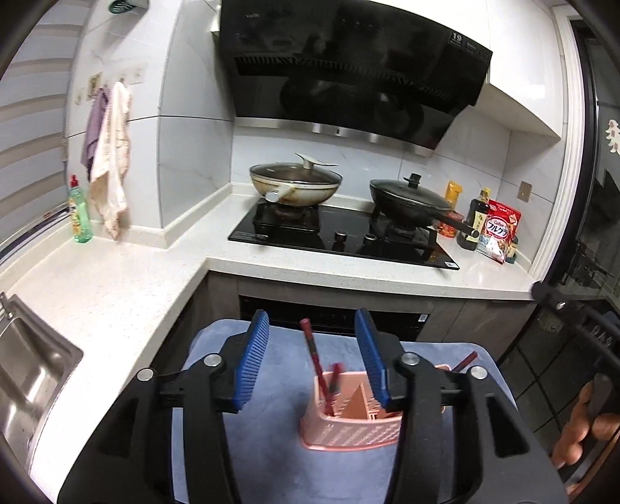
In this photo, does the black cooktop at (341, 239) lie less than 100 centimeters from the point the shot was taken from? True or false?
true
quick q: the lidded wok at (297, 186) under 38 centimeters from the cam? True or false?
false
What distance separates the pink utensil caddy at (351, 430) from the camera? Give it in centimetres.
21.6
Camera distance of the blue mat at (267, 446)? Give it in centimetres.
25.6
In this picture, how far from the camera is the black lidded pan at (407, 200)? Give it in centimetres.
69.6
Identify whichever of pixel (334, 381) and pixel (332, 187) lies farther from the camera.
pixel (332, 187)
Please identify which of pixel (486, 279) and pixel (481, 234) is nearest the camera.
pixel (486, 279)
